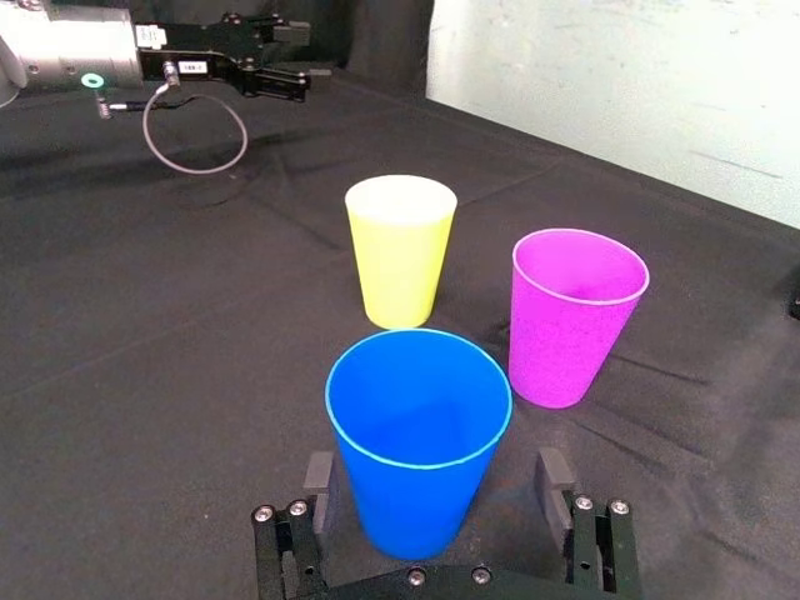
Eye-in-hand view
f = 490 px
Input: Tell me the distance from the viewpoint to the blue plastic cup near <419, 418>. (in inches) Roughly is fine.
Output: 8 in
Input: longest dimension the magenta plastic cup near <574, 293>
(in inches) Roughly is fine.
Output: 4 in
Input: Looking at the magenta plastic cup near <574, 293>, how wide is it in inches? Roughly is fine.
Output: 2 in
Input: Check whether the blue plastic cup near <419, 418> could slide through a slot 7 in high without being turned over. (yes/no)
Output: Yes
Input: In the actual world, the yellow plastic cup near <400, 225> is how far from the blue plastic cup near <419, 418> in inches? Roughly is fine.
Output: 4 in
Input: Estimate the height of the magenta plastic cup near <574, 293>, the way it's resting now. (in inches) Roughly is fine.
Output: 3 in
